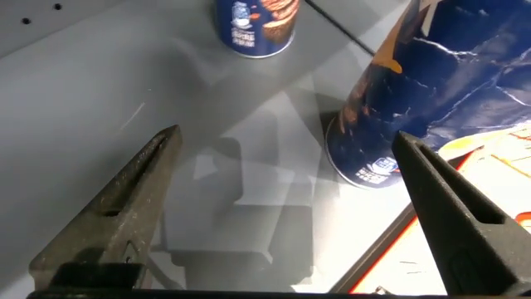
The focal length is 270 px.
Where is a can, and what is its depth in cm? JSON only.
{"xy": [255, 21], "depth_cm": 19.5}
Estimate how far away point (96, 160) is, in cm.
18.8
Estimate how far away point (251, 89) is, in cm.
21.8
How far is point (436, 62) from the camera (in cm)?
9.2
